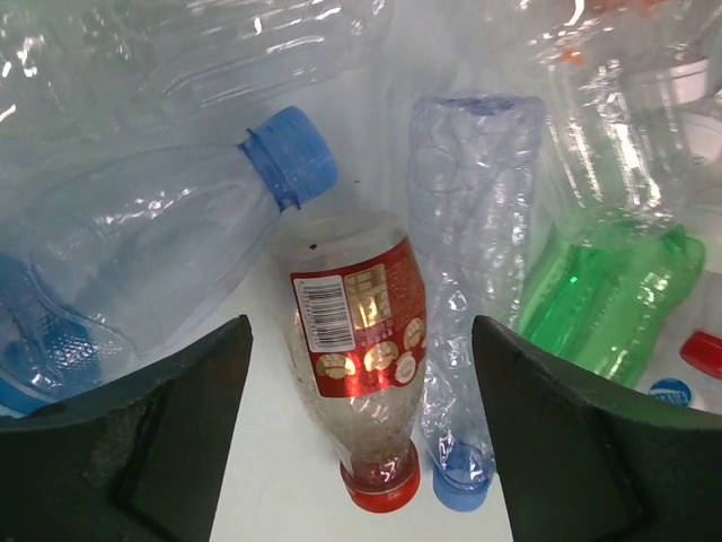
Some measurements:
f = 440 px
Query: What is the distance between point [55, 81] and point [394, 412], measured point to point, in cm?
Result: Somewhere around 17.4 cm.
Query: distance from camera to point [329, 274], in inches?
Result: That's 6.1 in.
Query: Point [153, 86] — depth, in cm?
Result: It's 15.7 cm away.
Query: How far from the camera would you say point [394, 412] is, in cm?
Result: The depth is 18.7 cm.
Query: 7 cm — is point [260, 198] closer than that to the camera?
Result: No
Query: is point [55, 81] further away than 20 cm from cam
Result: No
